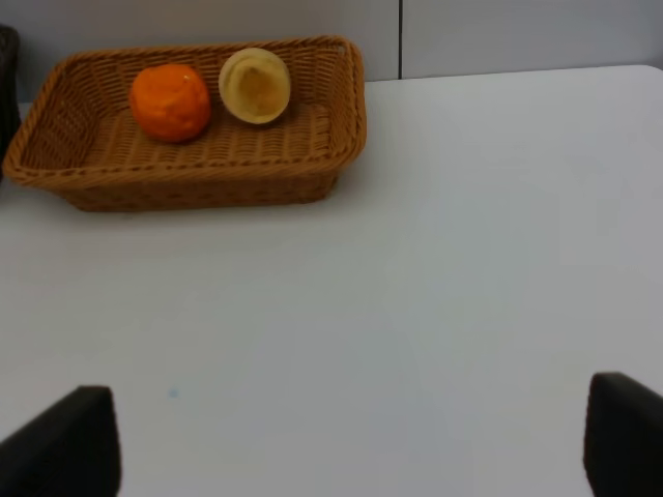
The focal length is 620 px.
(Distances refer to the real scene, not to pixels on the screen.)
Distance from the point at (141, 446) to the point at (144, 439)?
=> I get 5 millimetres.
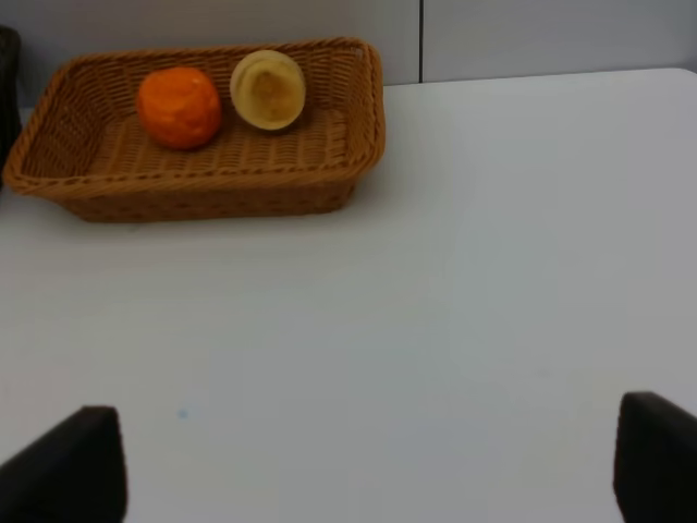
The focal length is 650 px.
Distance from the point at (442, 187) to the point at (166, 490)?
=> I get 319 millimetres.
